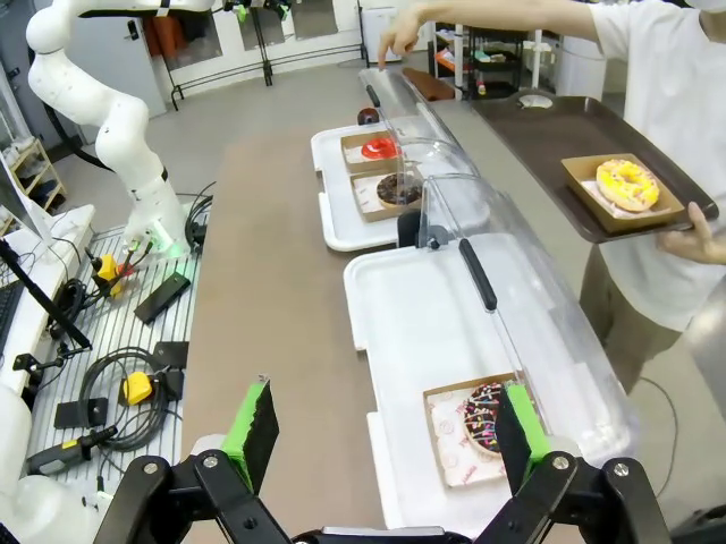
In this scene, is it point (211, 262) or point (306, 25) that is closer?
point (211, 262)

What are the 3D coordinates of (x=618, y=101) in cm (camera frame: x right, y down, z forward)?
(239.4, -168.3, 306.1)

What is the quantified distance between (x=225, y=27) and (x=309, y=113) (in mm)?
1524

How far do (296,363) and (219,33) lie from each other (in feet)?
13.034

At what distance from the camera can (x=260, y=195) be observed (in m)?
0.882

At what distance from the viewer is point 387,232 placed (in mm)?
729

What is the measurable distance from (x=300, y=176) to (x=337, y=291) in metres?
0.371

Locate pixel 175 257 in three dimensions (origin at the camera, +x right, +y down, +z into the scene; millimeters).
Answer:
(-487, -60, 991)

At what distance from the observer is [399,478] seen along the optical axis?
0.444 metres

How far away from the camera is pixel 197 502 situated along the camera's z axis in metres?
0.091

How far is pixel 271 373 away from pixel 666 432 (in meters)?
1.403

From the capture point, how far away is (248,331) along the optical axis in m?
0.635

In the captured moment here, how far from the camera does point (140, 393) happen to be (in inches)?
27.41

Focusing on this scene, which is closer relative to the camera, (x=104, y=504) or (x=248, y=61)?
(x=104, y=504)

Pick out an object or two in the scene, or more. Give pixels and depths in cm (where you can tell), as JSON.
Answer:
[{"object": "rack", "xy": [35, 179], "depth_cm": 245.9}, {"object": "sprinkled donut", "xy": [487, 416]}]

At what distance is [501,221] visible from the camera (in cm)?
48.4

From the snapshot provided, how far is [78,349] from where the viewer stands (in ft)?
2.494

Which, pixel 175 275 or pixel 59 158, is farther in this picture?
pixel 59 158
